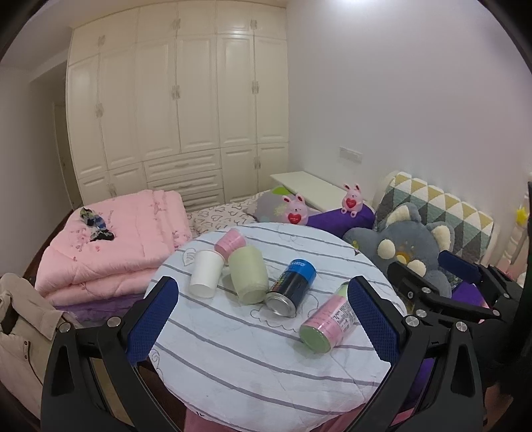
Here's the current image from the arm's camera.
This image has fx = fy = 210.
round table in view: Yes
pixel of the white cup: 205,277
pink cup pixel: 229,243
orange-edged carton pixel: Not in this picture
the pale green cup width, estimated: 7.5 cm
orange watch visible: No
